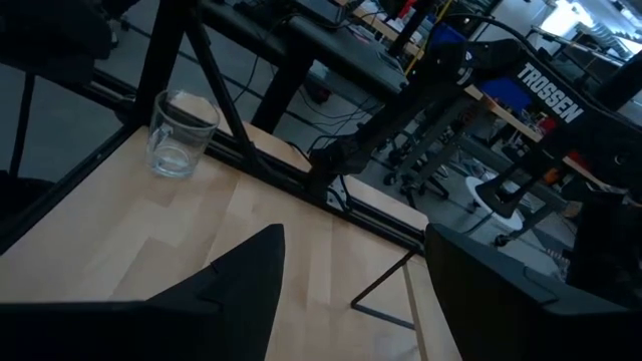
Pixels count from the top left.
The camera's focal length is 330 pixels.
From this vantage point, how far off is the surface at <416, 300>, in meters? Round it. 0.44 m
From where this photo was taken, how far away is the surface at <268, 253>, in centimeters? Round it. 8 cm
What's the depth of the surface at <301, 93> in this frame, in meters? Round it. 3.15 m
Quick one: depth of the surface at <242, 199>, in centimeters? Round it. 62 cm
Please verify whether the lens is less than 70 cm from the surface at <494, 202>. no
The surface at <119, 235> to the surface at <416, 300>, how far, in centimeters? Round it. 42 cm
